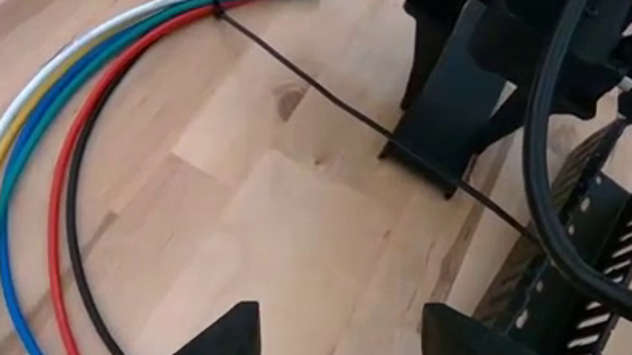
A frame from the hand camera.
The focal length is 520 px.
The thin dark ziptie near 322,90 sits 13 in from the camera.
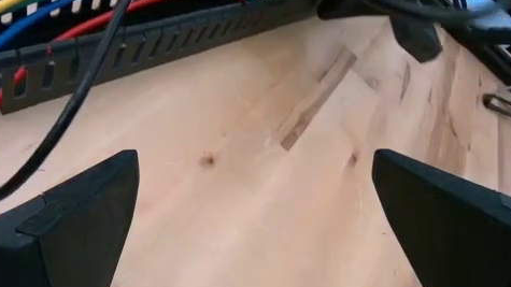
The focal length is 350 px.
The long black slotted bar near 151,30 sits 8 in from the camera.
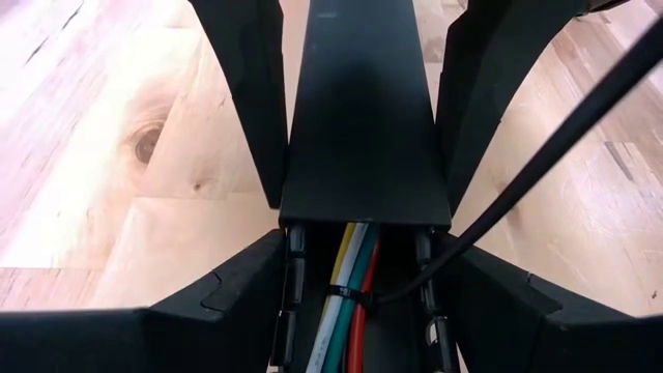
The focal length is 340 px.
The smooth flat cover near 363,115 sits 5 in from the camera.
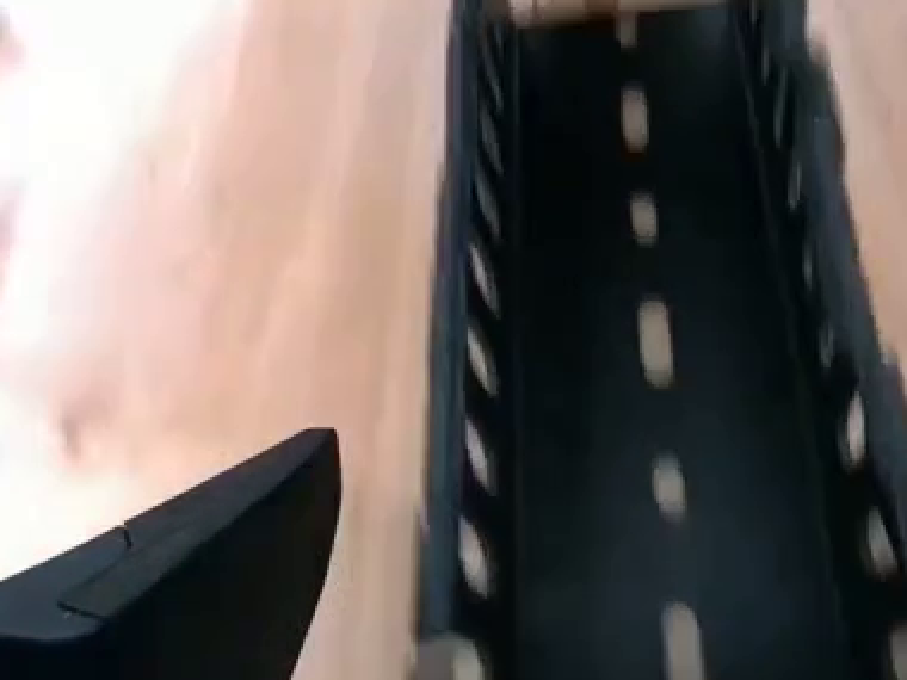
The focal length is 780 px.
The duct near 652,375 sits 5 in from the camera.
